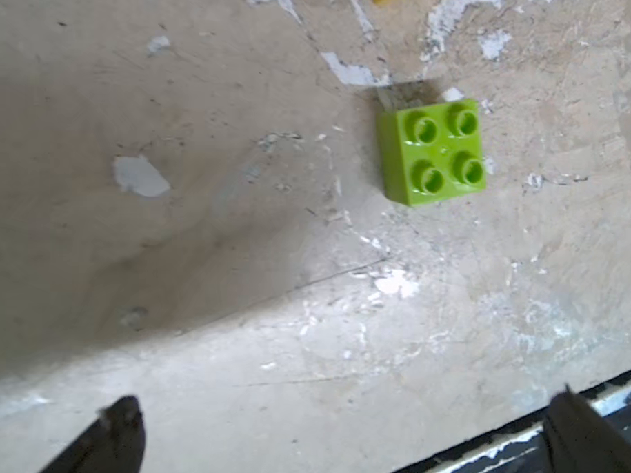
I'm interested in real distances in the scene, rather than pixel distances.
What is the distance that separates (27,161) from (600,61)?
0.22 meters

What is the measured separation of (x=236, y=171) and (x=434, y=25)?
91 mm

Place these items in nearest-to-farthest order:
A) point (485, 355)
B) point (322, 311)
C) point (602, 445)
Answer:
point (602, 445) → point (322, 311) → point (485, 355)

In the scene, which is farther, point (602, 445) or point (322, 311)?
point (322, 311)

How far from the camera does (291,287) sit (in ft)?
0.57

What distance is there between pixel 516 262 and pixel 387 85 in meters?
0.09

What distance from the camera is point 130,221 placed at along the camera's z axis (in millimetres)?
155

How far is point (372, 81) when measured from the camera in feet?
0.54

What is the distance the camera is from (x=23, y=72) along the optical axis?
13.9 centimetres

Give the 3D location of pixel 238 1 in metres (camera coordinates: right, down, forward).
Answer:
(-0.025, -0.074, 0.149)

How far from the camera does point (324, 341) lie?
0.596ft

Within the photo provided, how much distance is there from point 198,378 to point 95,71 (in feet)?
0.33

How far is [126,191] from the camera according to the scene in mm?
153

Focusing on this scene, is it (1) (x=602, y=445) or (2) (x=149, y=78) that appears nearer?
(1) (x=602, y=445)

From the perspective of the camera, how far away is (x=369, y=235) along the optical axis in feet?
0.58

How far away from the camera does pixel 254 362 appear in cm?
17.6

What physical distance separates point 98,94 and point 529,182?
16.7 centimetres

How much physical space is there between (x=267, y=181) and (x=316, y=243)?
28mm

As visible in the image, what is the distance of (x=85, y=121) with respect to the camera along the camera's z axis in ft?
0.48

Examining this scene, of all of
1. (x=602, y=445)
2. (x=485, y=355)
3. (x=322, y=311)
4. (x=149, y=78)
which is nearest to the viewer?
(x=602, y=445)

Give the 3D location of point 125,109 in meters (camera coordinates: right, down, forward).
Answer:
(-0.059, -0.038, 0.148)

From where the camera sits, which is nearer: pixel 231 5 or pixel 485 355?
pixel 231 5

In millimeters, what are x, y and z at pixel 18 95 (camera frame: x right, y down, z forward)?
(-87, -40, 140)
